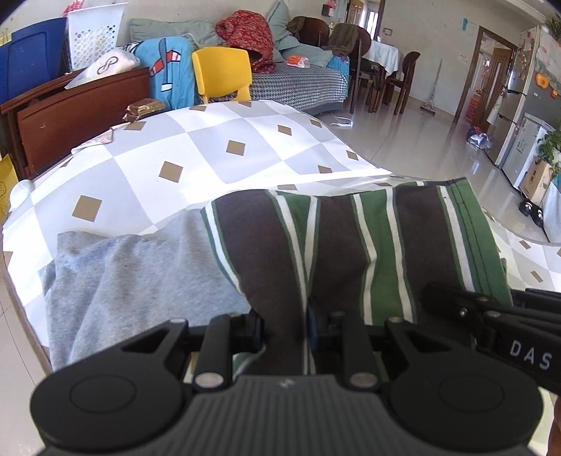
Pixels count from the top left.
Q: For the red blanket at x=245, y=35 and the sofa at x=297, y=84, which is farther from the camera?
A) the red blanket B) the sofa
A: B
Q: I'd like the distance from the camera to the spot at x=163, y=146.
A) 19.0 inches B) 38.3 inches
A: A
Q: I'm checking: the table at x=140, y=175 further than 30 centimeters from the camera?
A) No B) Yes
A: B
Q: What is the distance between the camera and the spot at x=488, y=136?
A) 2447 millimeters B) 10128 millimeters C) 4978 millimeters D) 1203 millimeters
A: A
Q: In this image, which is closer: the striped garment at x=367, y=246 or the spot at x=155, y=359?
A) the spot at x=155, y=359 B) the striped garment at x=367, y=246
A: A
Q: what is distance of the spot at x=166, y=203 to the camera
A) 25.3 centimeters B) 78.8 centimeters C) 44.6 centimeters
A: C
